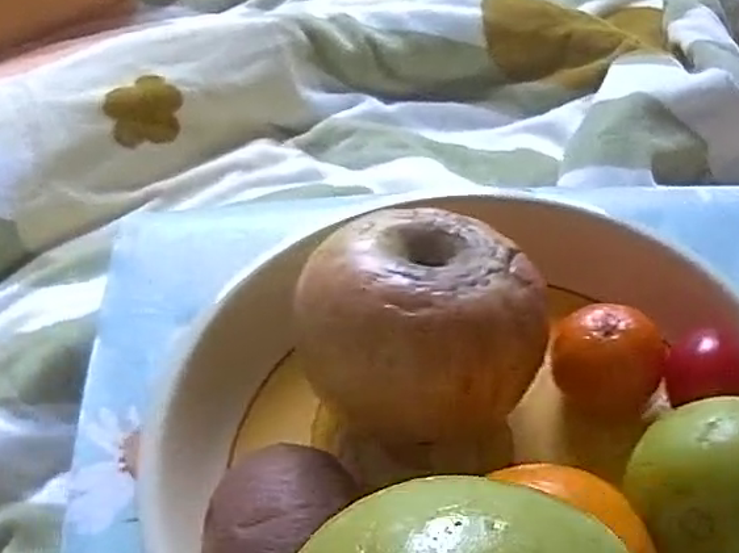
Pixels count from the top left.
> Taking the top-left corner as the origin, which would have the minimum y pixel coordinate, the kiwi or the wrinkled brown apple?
the wrinkled brown apple
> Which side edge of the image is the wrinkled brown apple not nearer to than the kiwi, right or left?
left
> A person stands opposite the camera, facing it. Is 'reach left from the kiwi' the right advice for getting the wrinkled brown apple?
yes
